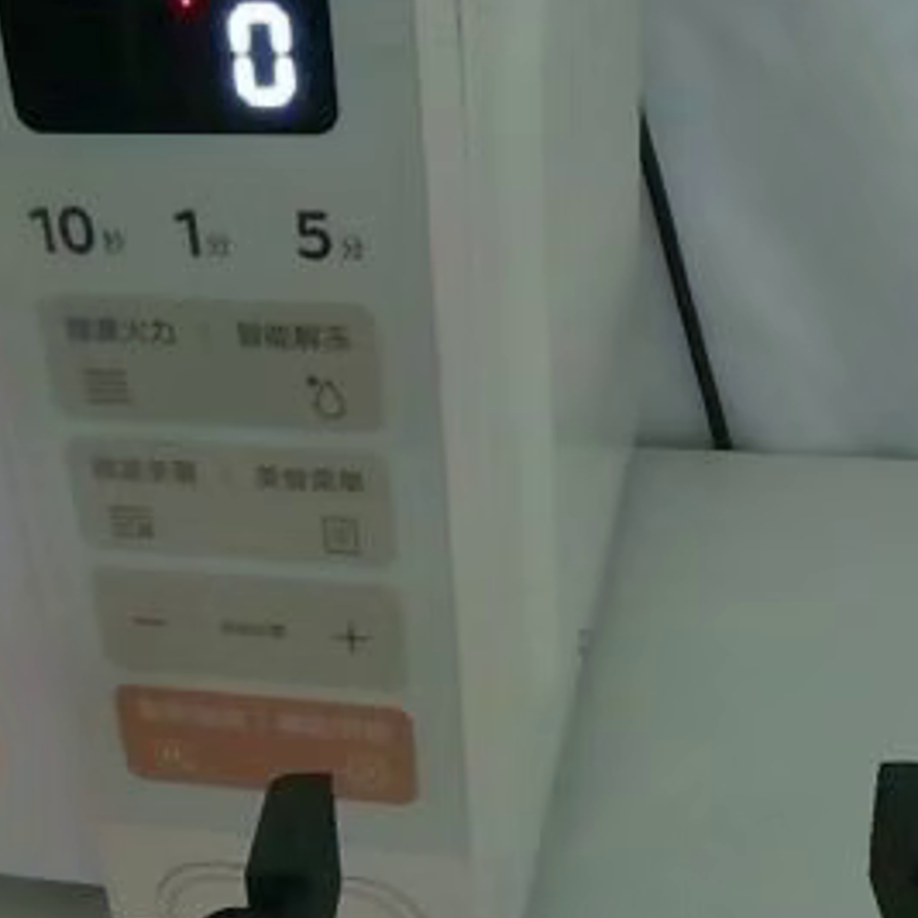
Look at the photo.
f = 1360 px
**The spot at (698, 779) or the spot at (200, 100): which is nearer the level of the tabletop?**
the spot at (698, 779)

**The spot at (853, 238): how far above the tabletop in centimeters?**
8.7 centimetres

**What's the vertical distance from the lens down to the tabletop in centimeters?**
26.4 centimetres

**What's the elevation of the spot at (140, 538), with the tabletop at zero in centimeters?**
13.5 centimetres

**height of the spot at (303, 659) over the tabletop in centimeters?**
11.2 centimetres

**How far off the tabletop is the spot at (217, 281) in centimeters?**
18.5 centimetres

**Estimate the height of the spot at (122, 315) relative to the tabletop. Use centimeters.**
17.8 centimetres

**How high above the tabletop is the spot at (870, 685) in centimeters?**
0.0 centimetres

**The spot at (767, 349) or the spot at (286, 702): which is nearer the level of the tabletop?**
the spot at (767, 349)

